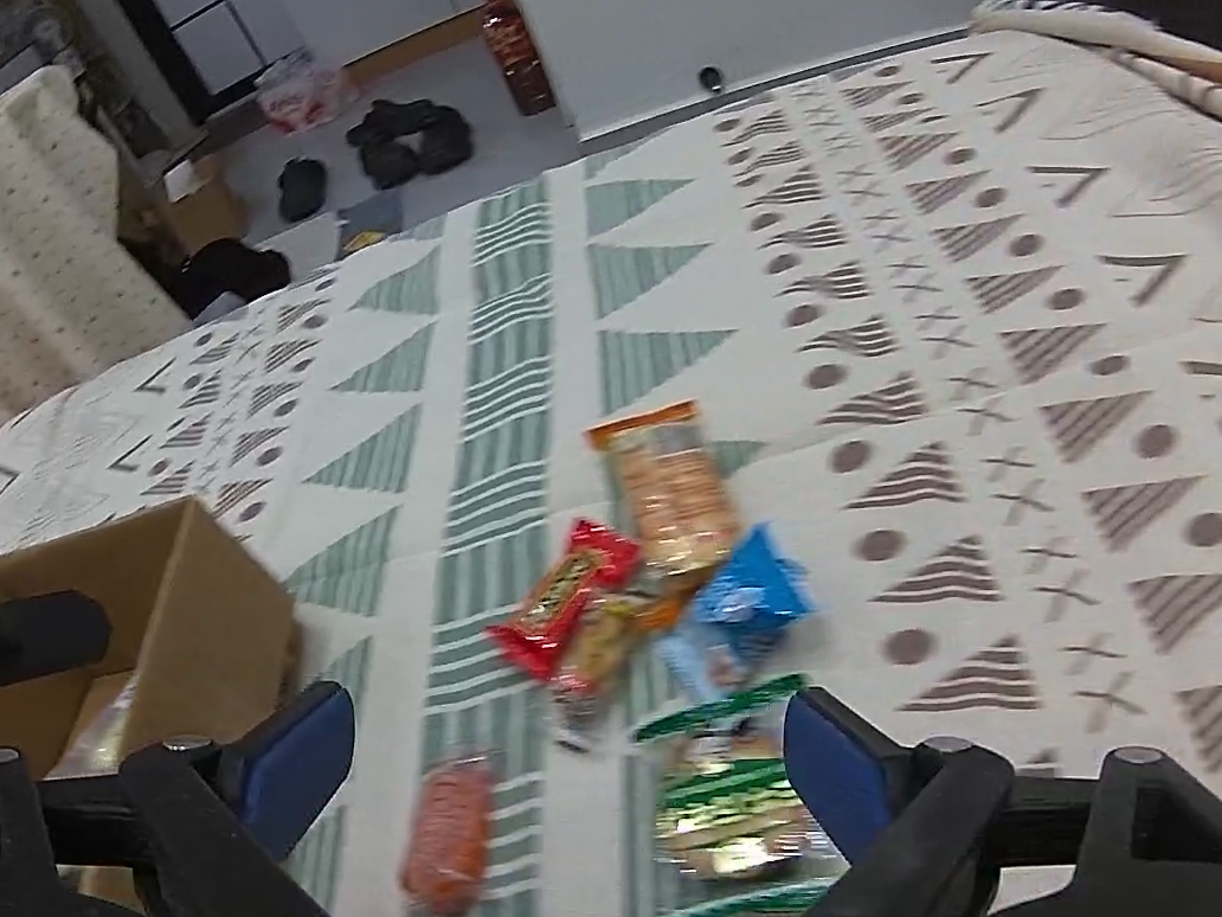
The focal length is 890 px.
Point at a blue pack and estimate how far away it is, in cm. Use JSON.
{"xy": [745, 611], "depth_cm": 28.7}
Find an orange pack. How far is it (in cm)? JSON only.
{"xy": [668, 487], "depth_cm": 34.9}
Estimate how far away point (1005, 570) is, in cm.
28.8
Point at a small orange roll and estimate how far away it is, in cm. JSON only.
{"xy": [451, 831], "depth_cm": 28.9}
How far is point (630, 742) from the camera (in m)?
0.303
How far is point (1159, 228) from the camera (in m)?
0.348
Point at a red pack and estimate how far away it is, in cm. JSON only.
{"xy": [570, 600], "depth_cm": 34.0}
